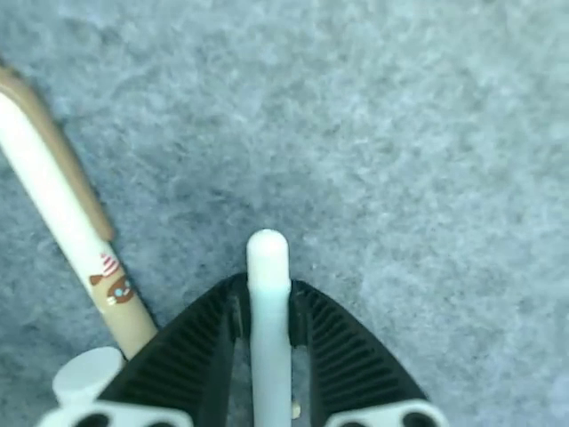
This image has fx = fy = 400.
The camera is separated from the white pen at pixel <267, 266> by 10.7 centimeters.
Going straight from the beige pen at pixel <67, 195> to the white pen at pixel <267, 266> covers 5.3 centimeters.
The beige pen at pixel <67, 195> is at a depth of 10.0 centimeters.
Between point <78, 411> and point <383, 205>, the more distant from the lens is point <383, 205>.
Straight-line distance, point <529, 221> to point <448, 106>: 4.0 centimeters.
